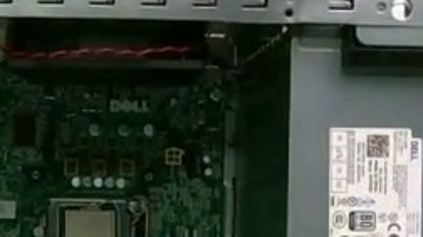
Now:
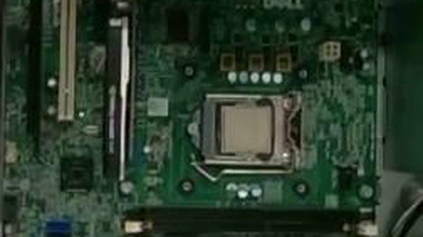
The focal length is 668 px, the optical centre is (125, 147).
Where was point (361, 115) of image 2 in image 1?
[207, 217]
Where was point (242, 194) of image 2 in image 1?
out of view
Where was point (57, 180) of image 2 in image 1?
out of view
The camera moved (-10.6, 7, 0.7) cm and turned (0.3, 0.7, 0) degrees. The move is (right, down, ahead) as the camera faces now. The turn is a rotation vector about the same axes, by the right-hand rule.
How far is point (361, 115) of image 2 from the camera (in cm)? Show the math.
Same point in image 1: (207, 217)
Lens distortion: small
Without the rotation = (207, 217) rotated by (-0.3, -0.7, 0) degrees = (199, 220)
Disparity in x = 199 - 361 = -162 px
Pixels from centre = 199 - 125 = 74 px
Depth = (focal length · move right - pixels from centre · move ahead) / disparity = (668 · (-10.6) - 74 · 0.7) / (-162) = (-7080.8 - 51.8) / (-162) = -7132.6 / (-162) = 44.0 cm
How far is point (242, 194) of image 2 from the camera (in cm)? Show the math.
Same point in image 1: out of view, so can't triangulate
Depth ≈ 42.7 cm
